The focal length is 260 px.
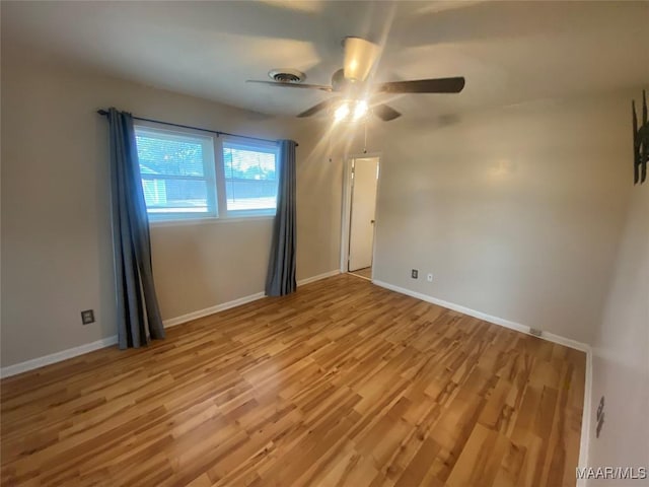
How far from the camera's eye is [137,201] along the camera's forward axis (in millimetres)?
2344

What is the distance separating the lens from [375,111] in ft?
7.07

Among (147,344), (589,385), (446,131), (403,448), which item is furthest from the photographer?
(446,131)

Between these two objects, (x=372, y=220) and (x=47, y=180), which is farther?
(x=372, y=220)

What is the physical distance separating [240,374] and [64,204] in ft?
6.46

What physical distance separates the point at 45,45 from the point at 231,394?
265cm

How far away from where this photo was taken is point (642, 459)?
0.76m

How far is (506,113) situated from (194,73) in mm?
2982

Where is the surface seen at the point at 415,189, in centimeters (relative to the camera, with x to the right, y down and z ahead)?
(122, -73, 356)

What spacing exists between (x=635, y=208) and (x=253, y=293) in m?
3.65

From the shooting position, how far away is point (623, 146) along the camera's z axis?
7.23 feet

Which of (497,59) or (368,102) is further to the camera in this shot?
(368,102)

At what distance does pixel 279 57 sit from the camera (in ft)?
5.98

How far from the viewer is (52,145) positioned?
2027 millimetres

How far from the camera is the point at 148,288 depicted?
2.49m

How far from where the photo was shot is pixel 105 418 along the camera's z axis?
1707 millimetres

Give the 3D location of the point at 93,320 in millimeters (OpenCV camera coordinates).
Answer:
(-2063, 684, 2369)

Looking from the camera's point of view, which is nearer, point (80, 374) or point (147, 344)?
point (80, 374)

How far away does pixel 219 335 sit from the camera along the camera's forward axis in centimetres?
269

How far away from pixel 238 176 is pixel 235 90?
97cm

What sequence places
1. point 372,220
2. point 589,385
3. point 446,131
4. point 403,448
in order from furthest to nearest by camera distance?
point 372,220, point 446,131, point 589,385, point 403,448

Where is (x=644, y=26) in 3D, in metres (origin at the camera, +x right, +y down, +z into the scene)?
(1.64, -1.11, 1.36)

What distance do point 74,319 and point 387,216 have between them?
11.9 feet
